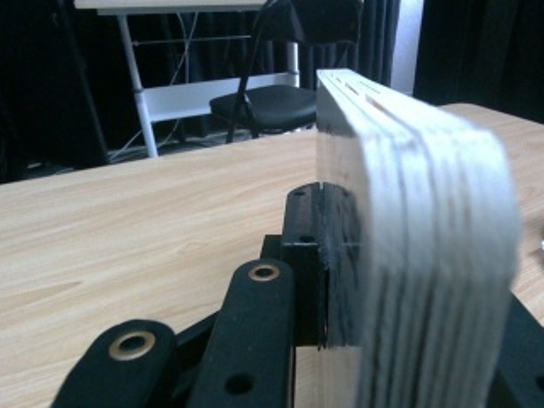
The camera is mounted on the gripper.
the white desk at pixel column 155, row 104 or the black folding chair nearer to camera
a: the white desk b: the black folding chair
b
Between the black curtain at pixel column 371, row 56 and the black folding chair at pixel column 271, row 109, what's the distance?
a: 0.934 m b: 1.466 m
b
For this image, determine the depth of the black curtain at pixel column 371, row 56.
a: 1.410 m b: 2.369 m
b
